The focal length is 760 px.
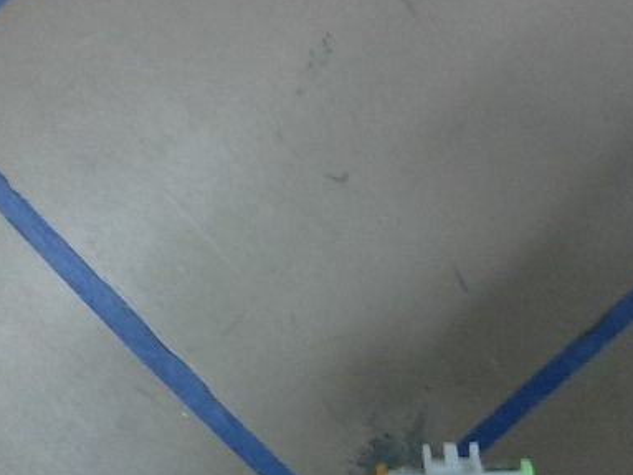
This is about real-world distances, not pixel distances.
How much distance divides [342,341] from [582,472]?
110 millimetres

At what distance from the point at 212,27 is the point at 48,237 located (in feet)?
0.31

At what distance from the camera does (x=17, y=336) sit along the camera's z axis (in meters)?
0.29

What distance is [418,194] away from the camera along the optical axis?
11.18 inches

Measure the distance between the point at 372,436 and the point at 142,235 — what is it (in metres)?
0.11

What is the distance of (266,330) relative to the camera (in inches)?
11.39

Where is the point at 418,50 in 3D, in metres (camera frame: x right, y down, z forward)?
(0.037, -0.068, 0.280)

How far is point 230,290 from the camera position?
28.9 centimetres

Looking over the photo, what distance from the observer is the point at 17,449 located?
0.969 feet

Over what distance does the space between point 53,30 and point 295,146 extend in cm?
9.2

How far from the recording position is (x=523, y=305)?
28.6 centimetres

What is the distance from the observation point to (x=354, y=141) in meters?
0.28

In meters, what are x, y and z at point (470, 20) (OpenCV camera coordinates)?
(0.056, -0.078, 0.279)

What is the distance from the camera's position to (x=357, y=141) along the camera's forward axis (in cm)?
28.3

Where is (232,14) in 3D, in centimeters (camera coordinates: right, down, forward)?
(-2.9, -7.9, 28.1)

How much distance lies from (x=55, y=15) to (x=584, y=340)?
0.742ft

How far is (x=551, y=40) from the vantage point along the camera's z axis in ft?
0.91

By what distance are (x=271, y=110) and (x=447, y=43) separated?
68 millimetres
